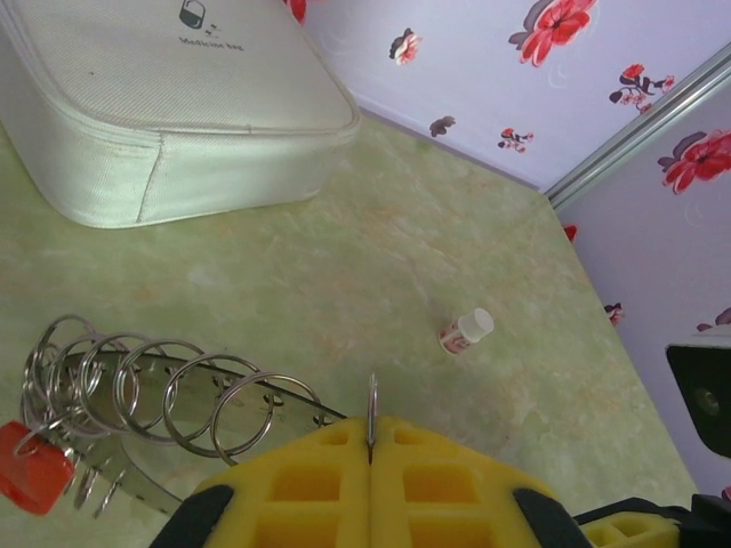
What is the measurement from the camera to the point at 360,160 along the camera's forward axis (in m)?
0.55

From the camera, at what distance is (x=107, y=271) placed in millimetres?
300

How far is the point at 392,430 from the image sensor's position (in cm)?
8.3

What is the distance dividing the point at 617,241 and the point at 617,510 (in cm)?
70.8

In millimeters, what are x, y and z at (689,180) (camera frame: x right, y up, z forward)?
(503, 144, 691)

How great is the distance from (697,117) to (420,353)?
0.63 meters

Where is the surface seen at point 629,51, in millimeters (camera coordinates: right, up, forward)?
(376, 315, 632)

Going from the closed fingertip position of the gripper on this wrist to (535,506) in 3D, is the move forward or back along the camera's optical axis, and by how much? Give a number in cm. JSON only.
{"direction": "back", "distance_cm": 3.6}

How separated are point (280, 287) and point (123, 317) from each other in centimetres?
12.2

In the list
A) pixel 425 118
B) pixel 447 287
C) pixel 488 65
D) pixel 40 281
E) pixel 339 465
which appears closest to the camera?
pixel 339 465

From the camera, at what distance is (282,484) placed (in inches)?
2.76

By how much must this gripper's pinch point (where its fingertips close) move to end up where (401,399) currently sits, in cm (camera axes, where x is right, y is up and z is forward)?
(2.9, -7.7, 28.6)

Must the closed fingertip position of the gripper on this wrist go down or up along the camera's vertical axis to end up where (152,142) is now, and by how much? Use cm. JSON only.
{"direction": "up", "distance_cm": 10.9}

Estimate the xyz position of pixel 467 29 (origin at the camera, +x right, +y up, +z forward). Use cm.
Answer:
(12.9, 30.9, 56.2)

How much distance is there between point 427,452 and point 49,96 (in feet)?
0.92

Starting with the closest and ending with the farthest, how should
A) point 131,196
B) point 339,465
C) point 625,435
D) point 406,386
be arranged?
point 339,465, point 131,196, point 406,386, point 625,435

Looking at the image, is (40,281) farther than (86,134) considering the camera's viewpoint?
Yes

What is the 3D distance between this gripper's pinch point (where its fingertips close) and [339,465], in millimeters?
25

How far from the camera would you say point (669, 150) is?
721 millimetres

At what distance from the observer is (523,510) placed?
5.9 centimetres

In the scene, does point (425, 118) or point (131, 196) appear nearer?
point (131, 196)

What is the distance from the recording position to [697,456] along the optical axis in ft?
2.02

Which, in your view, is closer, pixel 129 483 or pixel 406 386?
pixel 129 483

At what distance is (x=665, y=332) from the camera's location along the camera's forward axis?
2.227 ft

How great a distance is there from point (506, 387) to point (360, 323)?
0.595 feet

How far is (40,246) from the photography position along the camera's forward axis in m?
0.28

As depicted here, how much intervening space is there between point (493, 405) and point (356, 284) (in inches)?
7.12
